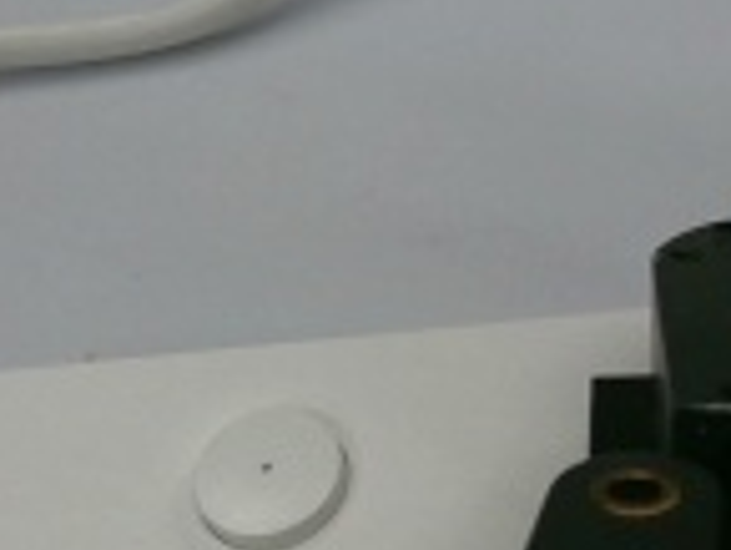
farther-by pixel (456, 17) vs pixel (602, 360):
9 centimeters
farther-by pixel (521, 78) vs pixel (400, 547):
9 centimeters
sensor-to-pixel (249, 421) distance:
12 centimeters
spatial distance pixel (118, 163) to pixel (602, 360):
11 centimeters
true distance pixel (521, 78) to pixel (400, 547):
11 centimeters
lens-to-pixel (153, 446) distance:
12 centimeters
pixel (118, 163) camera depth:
20 centimeters
